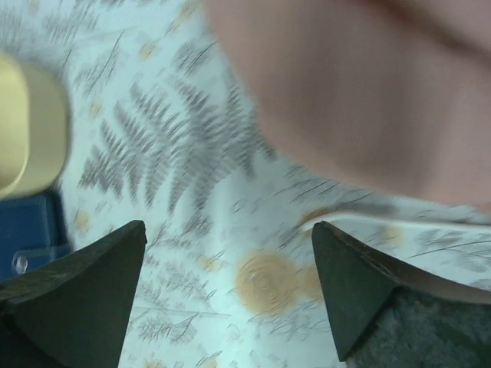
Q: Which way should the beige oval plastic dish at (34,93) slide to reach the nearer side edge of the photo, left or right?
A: left
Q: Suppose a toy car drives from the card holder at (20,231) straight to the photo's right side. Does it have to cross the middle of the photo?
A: yes
